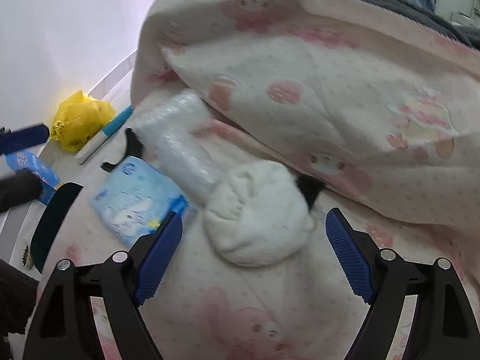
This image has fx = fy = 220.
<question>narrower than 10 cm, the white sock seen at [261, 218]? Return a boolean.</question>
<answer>true</answer>
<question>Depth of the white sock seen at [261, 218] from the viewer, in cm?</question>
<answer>11.8</answer>
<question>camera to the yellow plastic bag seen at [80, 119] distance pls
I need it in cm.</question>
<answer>73.2</answer>
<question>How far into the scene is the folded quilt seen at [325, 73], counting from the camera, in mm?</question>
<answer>150</answer>
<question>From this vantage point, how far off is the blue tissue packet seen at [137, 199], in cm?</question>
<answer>13.9</answer>
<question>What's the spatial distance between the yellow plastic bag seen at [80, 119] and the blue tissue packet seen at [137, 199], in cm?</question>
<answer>91.7</answer>
